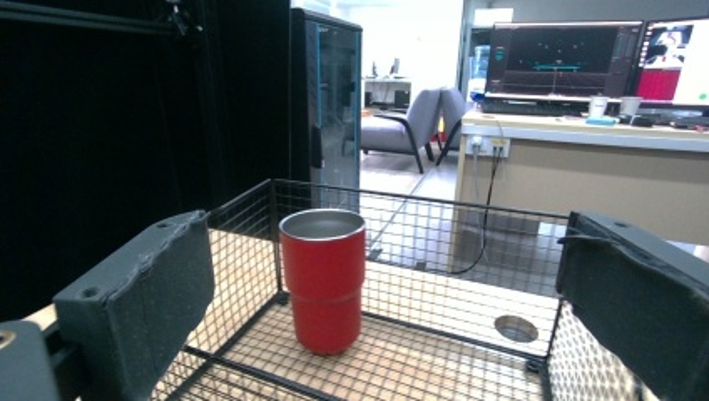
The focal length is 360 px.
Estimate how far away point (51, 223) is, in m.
1.05
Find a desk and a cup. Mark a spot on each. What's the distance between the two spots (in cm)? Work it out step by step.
Desk: at (586, 157), depth ≈ 141.7 cm
Cup: at (323, 279), depth ≈ 33.0 cm
Offset in the image plane ≈ 96.9 cm
Depth offset = 141.7 - 33.0 = 108.7 cm
Total distance = sqrt(offset in the image plane^2 + depth offset^2) = sqrt(96.9^2 + 108.7^2) = 145.6 cm
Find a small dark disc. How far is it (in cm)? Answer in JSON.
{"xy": [515, 328], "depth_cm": 43.9}
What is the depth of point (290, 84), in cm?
135.6
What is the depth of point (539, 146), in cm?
145.7
